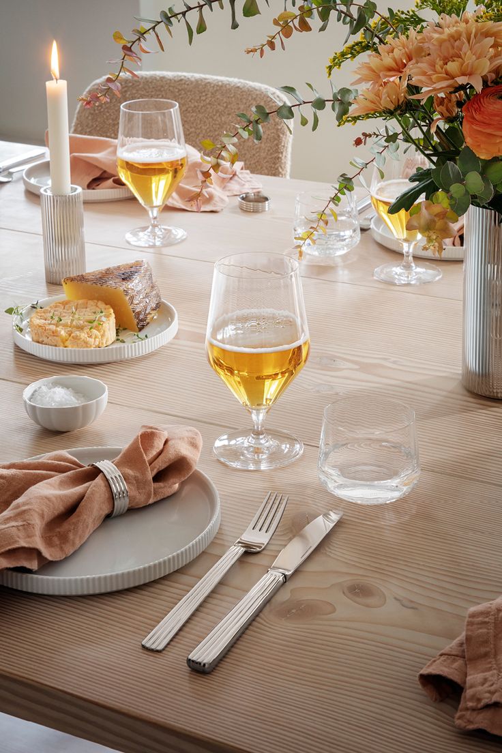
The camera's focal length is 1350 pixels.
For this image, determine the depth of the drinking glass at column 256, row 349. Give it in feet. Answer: 3.8 ft
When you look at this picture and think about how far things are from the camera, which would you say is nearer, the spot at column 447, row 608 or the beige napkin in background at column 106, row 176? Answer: The spot at column 447, row 608
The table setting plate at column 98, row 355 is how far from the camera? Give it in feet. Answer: 4.5 ft
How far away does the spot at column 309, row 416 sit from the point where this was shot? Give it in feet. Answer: 4.2 ft
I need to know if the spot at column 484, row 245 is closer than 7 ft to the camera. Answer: Yes
